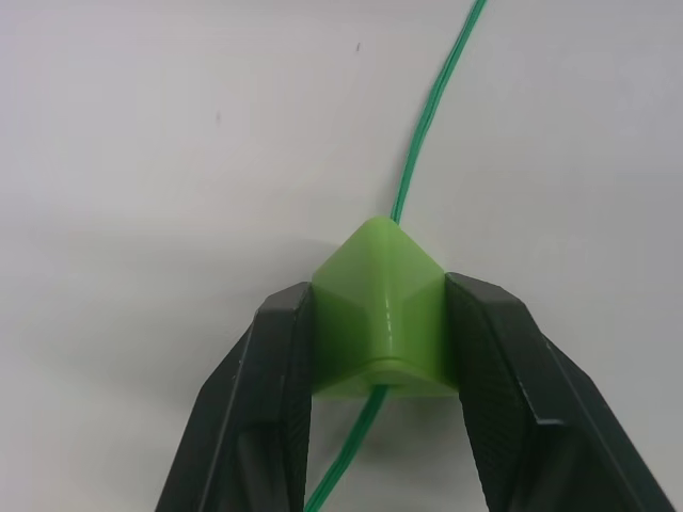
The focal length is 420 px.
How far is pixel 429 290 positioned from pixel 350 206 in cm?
3.3

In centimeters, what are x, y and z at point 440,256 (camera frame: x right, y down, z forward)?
(2.4, 0.0, 10.2)

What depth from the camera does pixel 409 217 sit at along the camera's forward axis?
0.348 feet

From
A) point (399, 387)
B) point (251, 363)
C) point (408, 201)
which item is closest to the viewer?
point (251, 363)

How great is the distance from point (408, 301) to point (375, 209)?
0.113ft

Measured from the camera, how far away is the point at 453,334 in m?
0.09

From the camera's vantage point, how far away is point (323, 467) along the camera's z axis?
0.281 ft

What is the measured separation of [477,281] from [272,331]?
0.148ft

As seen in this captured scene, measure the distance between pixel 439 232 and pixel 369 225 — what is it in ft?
0.09

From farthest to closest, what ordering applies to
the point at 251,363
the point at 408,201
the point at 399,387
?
the point at 408,201 → the point at 399,387 → the point at 251,363

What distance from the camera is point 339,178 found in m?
0.11

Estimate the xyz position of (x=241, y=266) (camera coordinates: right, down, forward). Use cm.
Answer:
(-2.6, 0.3, 10.8)

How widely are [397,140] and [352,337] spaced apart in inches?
2.21

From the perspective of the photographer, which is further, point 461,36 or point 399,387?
point 461,36

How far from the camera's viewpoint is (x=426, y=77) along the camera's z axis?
0.364 ft

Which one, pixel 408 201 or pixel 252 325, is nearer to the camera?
pixel 252 325

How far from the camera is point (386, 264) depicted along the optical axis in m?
0.08

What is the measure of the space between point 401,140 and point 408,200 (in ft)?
0.05

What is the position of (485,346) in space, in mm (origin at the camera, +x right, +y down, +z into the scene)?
(24, 15, 70)

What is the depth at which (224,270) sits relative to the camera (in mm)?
108

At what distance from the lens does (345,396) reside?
0.284ft

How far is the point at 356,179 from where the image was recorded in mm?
108

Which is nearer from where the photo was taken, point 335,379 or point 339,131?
point 335,379
